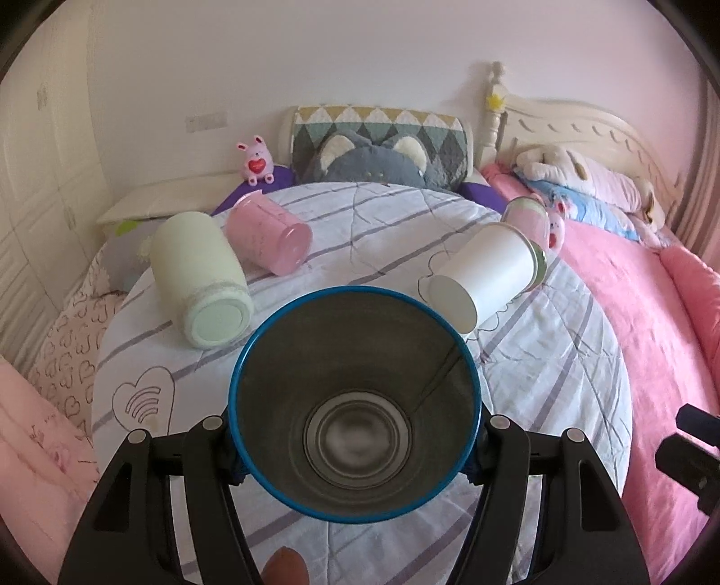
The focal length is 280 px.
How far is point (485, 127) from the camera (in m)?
0.922
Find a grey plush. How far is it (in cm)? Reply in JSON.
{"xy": [368, 163], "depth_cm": 80.9}
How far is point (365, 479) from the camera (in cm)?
9.8
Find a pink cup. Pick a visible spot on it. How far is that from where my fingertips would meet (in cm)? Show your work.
Where the fingertips would meet: at (353, 369), depth ≈ 13.1 cm
Pink cup: at (266, 234), depth ≈ 22.9 cm
Ahead = object depth - fingertip depth = 22.9 - 13.1 = 9.8 cm
Right of the fingertips ≈ -7.6 cm
Down from the fingertips ≈ -8.9 cm
Straight-line distance = sqrt(ahead^2 + right^2 + down^2) = sqrt(9.8^2 + (-7.6)^2 + (-8.9)^2) = 15.3 cm
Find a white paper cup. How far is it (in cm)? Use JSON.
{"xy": [496, 267], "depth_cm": 19.2}
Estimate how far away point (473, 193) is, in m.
0.807
